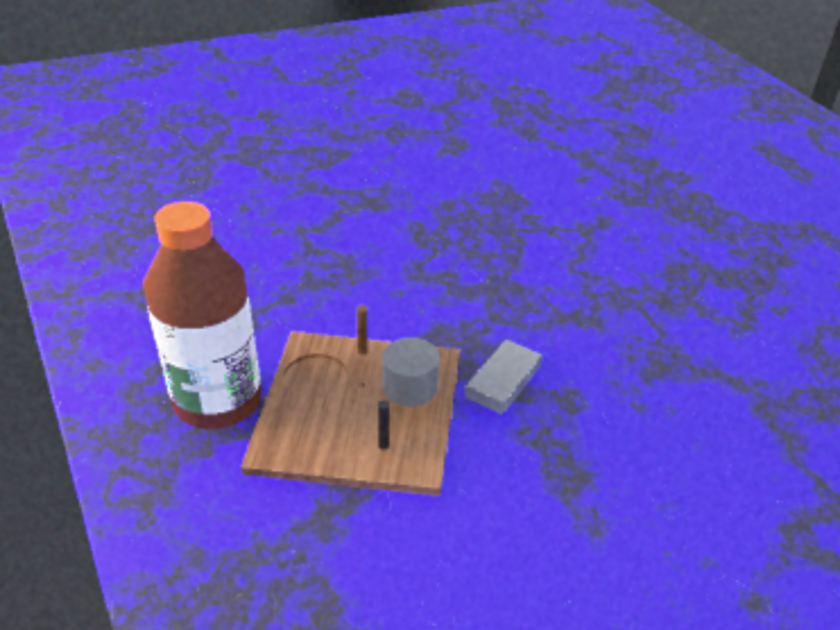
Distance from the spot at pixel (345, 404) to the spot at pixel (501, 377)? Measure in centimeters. 11.2
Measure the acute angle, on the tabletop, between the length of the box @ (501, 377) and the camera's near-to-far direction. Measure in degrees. 31
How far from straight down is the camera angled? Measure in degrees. 50
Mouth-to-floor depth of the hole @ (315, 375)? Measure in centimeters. 0.3
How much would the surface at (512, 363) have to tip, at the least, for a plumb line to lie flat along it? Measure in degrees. 90
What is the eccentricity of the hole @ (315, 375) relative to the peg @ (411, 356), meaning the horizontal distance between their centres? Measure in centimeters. 6.8
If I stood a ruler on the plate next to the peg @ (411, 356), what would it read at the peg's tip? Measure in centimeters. 2.9
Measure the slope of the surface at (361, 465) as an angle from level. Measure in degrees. 0
